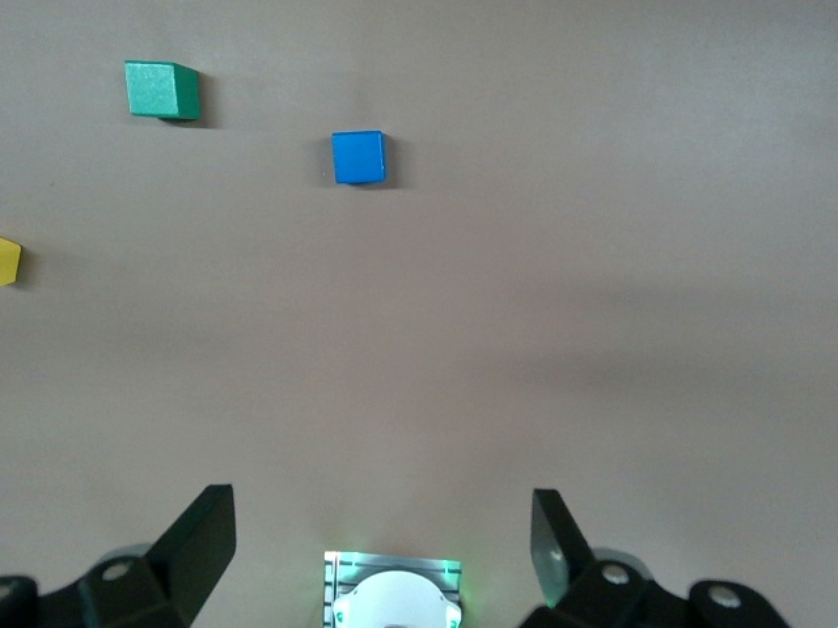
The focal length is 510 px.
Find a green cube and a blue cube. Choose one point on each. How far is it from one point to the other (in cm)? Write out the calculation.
Green cube: pixel (161, 85), depth ≈ 49.0 cm
Blue cube: pixel (359, 149), depth ≈ 49.8 cm
Gap in the image plane ≈ 20.2 cm
Depth gap = 49.8 − 49.0 = 0.8 cm
Straight-line distance = √(gap in the image plane² + depth gap²) = √(20.2² + 0.8²) = 20.2 cm
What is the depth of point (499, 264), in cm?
58.8
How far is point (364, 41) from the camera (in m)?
0.518
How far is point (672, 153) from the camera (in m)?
0.547
